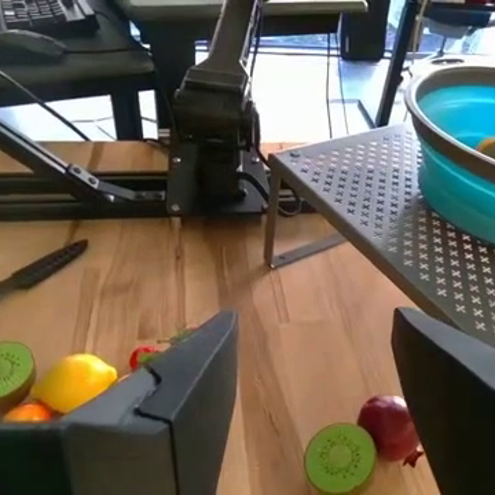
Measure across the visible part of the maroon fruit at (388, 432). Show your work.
Actual size ~ 4.7 cm
Edge pixels: (375, 397), (399, 460)
Apparent size = sqrt((399 - 375)**2 + (460 - 397)**2) = 67 px
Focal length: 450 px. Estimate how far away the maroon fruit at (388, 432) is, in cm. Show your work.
Depth = focal length * actual size / apparent size = 450 * 4.7 / 67 = 31.6 cm
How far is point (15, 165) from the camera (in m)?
0.58
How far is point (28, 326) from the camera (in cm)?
39.9
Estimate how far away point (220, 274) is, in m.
0.47
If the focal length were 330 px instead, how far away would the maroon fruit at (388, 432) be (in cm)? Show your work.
Depth = focal length * actual size / apparent size = 330 * 4.7 / 67 = 23.1 cm
